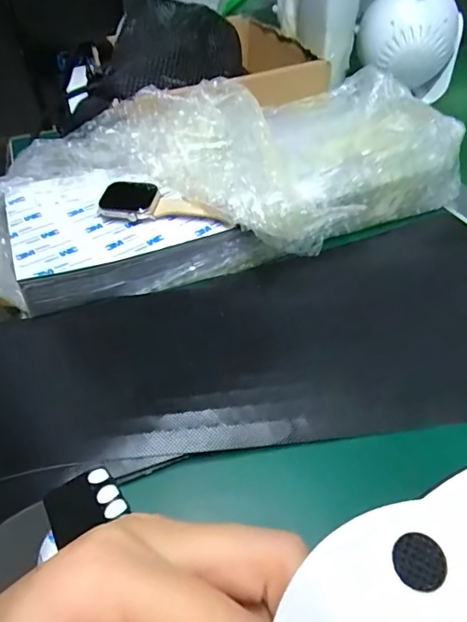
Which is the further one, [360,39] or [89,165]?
[360,39]

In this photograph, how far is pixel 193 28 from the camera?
1.298 ft

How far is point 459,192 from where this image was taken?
0.395 meters

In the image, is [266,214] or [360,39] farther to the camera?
[360,39]

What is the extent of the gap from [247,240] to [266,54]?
12.93 inches

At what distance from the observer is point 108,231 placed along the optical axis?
1.064 ft

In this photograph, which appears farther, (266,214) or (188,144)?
(188,144)

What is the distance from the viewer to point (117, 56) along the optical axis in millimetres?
367

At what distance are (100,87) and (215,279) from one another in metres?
0.196

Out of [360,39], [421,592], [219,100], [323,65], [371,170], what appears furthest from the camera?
[360,39]

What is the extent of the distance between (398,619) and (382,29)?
576mm

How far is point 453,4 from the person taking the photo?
497mm

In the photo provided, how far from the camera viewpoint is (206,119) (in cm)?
35.4

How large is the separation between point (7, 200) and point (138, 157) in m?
0.107

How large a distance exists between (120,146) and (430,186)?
0.806 feet

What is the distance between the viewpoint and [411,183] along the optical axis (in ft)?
1.153

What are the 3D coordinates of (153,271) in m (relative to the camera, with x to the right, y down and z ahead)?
(-0.056, -0.028, 0.320)

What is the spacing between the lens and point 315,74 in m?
0.416

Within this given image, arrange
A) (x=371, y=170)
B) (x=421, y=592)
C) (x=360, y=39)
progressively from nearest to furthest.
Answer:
(x=421, y=592)
(x=371, y=170)
(x=360, y=39)

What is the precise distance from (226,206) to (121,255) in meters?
0.078

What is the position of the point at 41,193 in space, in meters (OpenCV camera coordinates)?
(-0.149, -0.092, 0.353)

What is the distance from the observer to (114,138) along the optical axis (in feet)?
1.157

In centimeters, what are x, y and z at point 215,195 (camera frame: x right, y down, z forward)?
(-1.2, -7.9, 31.0)
